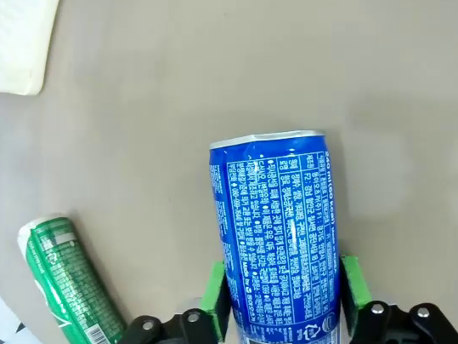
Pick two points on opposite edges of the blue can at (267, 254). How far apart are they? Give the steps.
True span ≈ 4.5 cm
Endpoints: (224, 259), (338, 248)
Apparent span = √((338 - 224)² + (259 - 248)²) = 115 px
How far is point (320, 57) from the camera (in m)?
0.14
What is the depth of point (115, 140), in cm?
21.0
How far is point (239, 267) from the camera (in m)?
0.11
